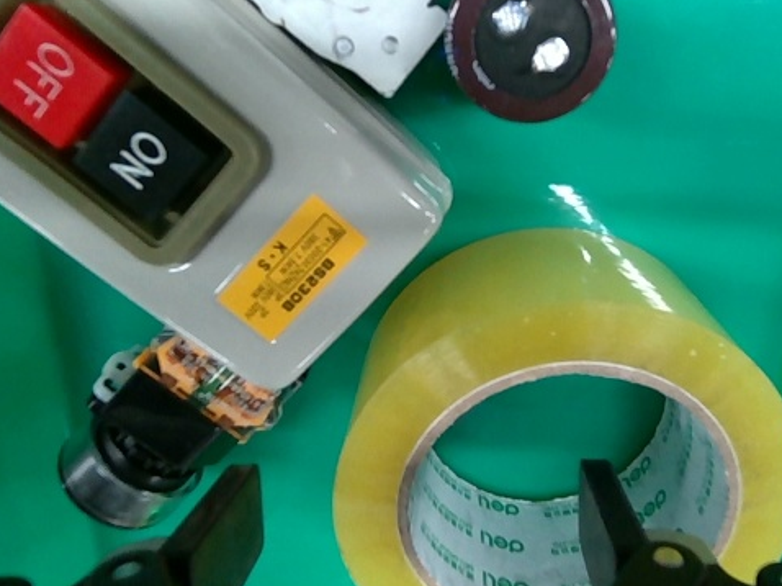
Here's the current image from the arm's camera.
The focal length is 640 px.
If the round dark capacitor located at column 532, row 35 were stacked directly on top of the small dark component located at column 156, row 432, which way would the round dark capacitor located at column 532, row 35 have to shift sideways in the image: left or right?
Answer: left
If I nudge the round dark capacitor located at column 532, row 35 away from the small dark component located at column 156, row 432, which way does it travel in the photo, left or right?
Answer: right
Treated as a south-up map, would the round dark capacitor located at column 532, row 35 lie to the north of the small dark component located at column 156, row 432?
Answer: no
